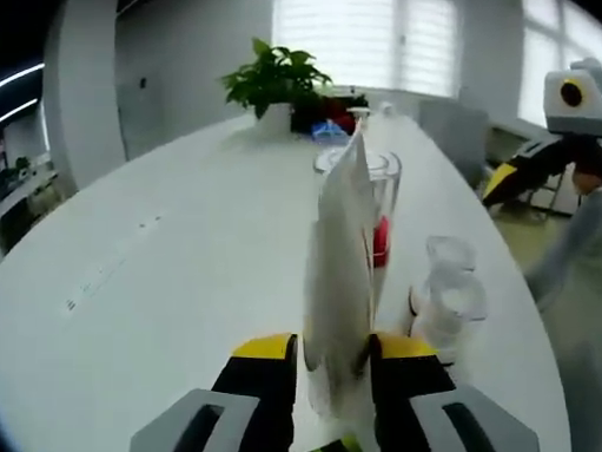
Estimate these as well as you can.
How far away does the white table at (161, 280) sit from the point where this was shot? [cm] approximately 27.8 cm
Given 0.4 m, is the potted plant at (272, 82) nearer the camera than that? no
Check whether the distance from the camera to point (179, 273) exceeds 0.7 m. no
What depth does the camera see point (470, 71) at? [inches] approximately 58.4 in
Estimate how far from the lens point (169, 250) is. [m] approximately 0.329 m
